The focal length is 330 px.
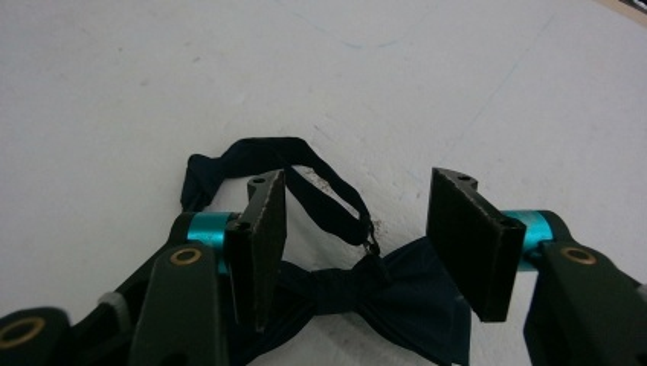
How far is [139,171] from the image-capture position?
0.522 ft

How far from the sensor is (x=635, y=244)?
0.565 feet

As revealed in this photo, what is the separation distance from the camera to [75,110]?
17.0 centimetres

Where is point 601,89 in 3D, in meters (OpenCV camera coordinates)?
(0.191, -0.064, 0.225)

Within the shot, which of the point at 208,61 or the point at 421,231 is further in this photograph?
the point at 208,61

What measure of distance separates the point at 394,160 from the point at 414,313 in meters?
0.080

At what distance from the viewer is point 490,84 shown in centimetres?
21.4

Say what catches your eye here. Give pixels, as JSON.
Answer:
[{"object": "bow tie", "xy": [382, 295]}]

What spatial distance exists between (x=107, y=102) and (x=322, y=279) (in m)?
0.146

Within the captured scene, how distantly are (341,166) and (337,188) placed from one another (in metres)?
0.015

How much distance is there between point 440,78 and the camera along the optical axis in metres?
0.211

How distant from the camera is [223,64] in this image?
19.6 centimetres

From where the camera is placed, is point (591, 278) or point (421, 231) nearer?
point (591, 278)

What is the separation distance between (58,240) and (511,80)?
0.267 metres

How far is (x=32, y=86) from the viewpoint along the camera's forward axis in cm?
17.4

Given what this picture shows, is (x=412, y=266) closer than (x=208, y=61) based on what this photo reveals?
Yes

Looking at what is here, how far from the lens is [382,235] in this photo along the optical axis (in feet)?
0.520

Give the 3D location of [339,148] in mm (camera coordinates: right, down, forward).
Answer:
(9, -18, 179)
